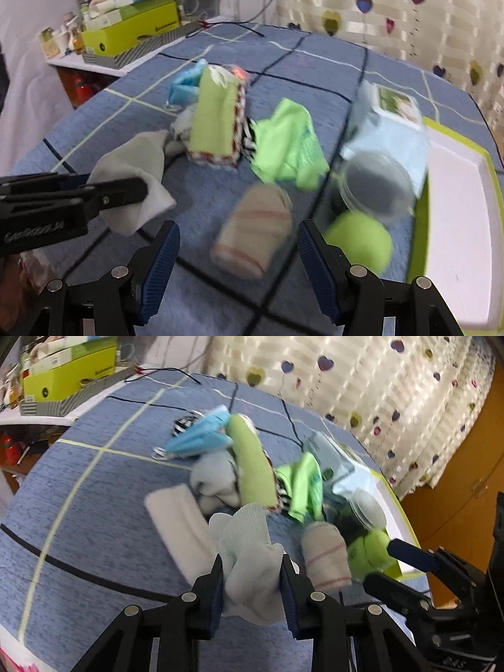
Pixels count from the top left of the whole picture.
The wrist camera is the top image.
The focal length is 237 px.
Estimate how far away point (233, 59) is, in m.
0.44
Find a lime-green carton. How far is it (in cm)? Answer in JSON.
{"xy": [133, 24], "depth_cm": 51.0}
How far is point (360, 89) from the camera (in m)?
0.29
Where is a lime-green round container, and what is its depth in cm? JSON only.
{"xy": [361, 240], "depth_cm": 13.7}
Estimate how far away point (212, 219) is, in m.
0.22
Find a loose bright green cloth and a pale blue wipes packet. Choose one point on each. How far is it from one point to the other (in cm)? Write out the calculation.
Loose bright green cloth: pixel (287, 143), depth ≈ 23.5 cm
Pale blue wipes packet: pixel (387, 128), depth ≈ 20.0 cm
Difference across the image ≈ 10.0 cm
Depth difference = 23.5 - 20.0 = 3.5 cm
Straight-line distance = √(difference across the image² + depth difference²) = √(10.0² + 3.5²) = 10.6 cm
